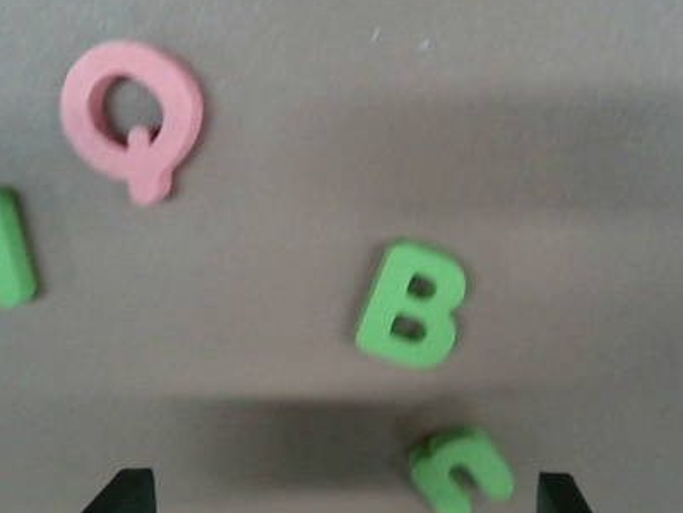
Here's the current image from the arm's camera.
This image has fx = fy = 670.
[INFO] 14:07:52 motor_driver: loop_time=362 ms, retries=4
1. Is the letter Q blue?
No, it's pink.
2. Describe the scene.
Colourful letter shapes lie spread out on a plain greyish surface, including a pink Q and a green B. Two more green pieces are partly visible, one at the left edge and one near the bottom. Two dark gripper tips show at the bottom of the view.
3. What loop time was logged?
The logged loop time was 362 ms.
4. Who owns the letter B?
I can't tell who owns it from the photo.
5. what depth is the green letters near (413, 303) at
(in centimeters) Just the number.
17.4
